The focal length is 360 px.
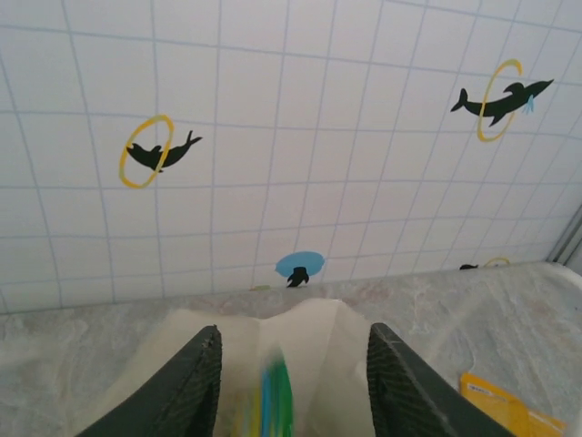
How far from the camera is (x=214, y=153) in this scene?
0.482 m

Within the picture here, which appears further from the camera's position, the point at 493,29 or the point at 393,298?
the point at 393,298

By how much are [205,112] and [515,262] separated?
75.8 centimetres

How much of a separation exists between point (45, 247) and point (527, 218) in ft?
2.854

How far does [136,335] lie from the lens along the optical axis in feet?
1.645

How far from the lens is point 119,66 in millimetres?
397

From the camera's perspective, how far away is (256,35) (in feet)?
1.371

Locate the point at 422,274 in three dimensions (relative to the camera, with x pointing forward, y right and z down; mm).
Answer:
(707, 263, 108)

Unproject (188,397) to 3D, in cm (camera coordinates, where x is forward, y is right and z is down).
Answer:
(6.8, -1.9, 3.4)

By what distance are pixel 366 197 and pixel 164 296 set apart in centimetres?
37.4

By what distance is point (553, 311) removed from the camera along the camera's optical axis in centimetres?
65.5

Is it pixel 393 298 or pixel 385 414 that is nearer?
pixel 385 414

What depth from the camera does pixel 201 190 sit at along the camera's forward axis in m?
0.507

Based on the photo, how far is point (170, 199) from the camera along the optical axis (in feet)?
1.643

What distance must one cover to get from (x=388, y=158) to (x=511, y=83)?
222mm

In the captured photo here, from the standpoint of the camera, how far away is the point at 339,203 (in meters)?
0.586

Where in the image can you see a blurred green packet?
(275,401)

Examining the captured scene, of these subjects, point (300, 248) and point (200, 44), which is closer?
point (200, 44)
